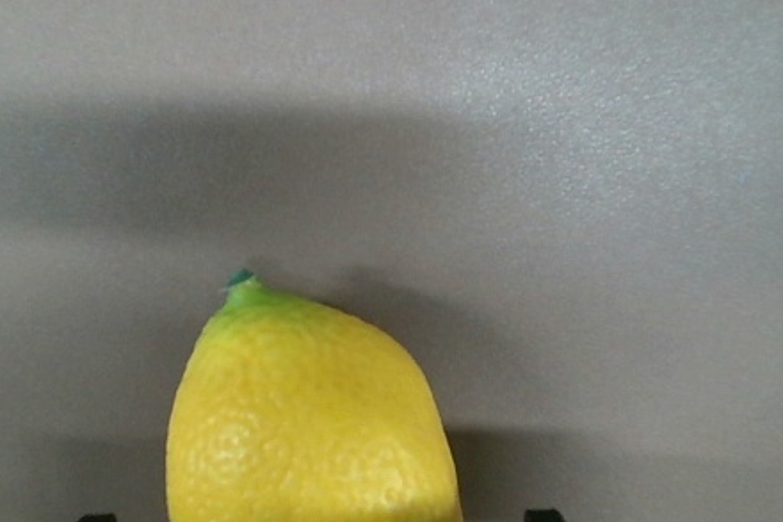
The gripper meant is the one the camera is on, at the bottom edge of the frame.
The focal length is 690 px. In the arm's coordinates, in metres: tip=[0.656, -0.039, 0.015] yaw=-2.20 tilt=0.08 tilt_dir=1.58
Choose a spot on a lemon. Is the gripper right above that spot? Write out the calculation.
Lemon: at (312, 481)
Spot straight below the gripper: (324, 521)
Offset right in the picture ≈ 0.002 m
Offset up in the picture ≈ 0.028 m
Picture right, in the arm's axes = (cos(yaw), sin(yaw)) = (cos(-2.20), sin(-2.20)) = (-0.589, -0.808)
Picture up, in the arm's axes = (-sin(yaw), cos(yaw)) = (0.808, -0.589)
Move = offset right × picture right + offset up × picture up = 0.002 × (-0.589, -0.808) + 0.028 × (0.808, -0.589) = (0.021, -0.018) m
New position = tip + move = (0.656, -0.039) + (0.021, -0.018) = (0.677, -0.057) m
Distance to move = √(0.021² + (-0.018)²) = 0.028 m
Lined up (within 0.02 m)? 0.028 ≥ 0.02, so no
